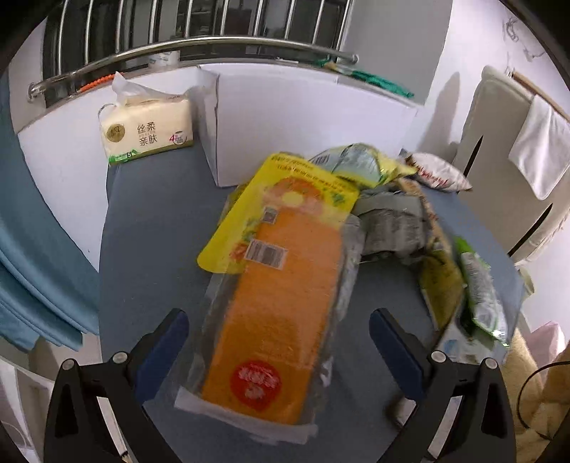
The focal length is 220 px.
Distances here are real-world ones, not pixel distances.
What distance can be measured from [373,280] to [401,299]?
0.099 feet

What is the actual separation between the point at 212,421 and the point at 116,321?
0.094 m

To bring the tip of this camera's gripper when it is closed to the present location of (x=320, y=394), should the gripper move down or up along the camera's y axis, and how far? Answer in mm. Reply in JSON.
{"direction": "down", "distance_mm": 52}

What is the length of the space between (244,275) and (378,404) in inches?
4.77

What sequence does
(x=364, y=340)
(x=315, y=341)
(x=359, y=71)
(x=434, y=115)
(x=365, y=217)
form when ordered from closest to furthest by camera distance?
(x=315, y=341) → (x=364, y=340) → (x=365, y=217) → (x=359, y=71) → (x=434, y=115)

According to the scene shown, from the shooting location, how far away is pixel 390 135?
0.252 meters

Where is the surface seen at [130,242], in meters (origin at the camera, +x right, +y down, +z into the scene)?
(-0.131, -0.004, 0.158)

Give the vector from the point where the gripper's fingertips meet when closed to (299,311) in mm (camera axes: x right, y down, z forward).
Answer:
(10, 0, -18)

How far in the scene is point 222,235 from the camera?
151 millimetres

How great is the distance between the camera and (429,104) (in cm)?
53.6

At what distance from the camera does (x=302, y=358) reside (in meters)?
0.103

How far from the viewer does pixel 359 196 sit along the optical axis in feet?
0.573

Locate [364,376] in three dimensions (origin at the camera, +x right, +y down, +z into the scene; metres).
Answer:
(0.055, 0.086, 0.118)

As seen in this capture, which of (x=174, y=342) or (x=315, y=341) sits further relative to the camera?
(x=315, y=341)

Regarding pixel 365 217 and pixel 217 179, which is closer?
pixel 365 217

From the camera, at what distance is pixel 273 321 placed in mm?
108

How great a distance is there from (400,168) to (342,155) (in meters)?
0.070

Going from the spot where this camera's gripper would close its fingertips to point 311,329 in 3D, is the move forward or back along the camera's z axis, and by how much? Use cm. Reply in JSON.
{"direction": "back", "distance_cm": 2.1}

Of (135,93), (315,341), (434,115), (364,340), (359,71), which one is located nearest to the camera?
(315,341)

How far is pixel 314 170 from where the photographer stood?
0.180m

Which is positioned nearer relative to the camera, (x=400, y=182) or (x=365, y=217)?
(x=365, y=217)

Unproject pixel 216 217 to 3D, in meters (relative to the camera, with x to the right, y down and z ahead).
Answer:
(-0.058, -0.026, 0.190)

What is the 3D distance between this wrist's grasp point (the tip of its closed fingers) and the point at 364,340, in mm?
67

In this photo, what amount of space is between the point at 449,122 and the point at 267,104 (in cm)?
100.9

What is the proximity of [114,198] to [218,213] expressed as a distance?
0.132 m

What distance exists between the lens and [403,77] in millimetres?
547

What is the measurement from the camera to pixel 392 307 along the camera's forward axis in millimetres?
154
